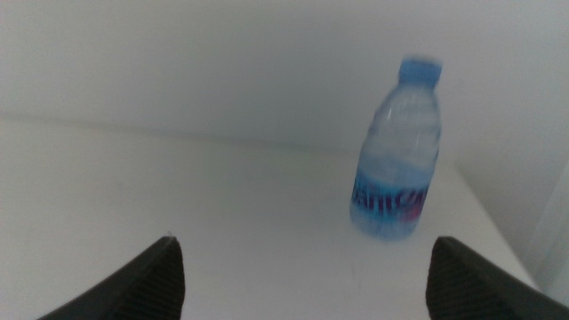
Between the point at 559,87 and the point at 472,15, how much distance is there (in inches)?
5.46

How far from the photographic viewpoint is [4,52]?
50.4cm

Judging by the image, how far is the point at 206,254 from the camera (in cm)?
33.4

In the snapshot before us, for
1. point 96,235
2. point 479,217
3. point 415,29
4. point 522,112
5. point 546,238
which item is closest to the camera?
point 96,235

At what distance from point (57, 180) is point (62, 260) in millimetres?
124

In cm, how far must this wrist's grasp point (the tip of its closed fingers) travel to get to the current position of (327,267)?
22.8

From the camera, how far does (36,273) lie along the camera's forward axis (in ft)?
0.975

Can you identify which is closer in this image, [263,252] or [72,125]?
[263,252]

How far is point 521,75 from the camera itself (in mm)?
471

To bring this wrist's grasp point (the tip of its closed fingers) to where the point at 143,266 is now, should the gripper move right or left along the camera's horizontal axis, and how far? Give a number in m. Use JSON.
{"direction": "left", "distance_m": 0.040}

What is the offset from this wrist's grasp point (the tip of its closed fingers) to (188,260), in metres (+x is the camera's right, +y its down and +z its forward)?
(-0.085, 0.051, 0.206)

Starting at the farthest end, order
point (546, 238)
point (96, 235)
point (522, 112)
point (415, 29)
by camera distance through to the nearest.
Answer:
point (546, 238) → point (522, 112) → point (415, 29) → point (96, 235)

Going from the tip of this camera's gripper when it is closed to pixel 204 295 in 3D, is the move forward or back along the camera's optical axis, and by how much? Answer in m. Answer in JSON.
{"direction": "forward", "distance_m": 0.177}

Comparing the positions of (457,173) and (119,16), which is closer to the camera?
(119,16)

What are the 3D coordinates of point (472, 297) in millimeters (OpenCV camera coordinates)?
(43, 32, 93)

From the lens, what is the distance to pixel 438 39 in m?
0.462

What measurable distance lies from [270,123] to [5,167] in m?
0.295

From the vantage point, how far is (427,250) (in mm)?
368

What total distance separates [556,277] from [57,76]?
679 millimetres

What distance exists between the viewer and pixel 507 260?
36.8cm

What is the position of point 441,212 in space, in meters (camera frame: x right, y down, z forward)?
(0.167, 0.056, 0.429)

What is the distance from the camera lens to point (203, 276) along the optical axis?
31.2cm

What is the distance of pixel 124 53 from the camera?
49.6 centimetres

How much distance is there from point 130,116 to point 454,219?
0.416 m

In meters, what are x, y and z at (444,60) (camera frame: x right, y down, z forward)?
(0.186, -0.114, 0.472)

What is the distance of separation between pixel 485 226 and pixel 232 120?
1.052 ft

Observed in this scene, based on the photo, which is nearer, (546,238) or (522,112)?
(522,112)
